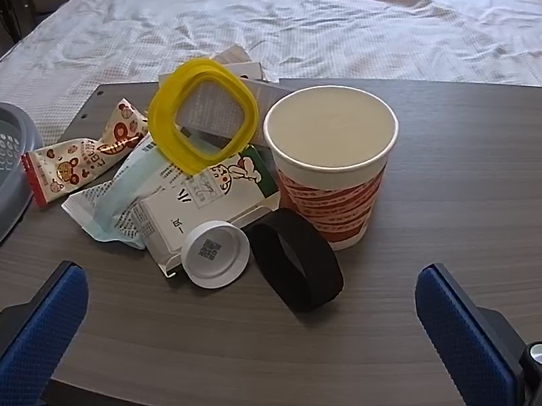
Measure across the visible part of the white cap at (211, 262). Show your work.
Real span: about 4.1 cm
Endpoints: (202, 288), (227, 223)
Span in pixels = sqrt((227 - 202)^2 + (288 - 223)^2) = 70 px
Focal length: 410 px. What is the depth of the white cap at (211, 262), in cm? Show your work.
Depth = focal length * real span / span in pixels = 410 * 4.1 / 70 = 24.0 cm
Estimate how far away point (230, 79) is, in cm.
27.2
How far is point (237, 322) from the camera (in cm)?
21.6
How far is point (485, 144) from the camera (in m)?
0.302
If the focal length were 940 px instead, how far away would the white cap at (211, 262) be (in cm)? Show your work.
Depth = focal length * real span / span in pixels = 940 * 4.1 / 70 = 55.1 cm
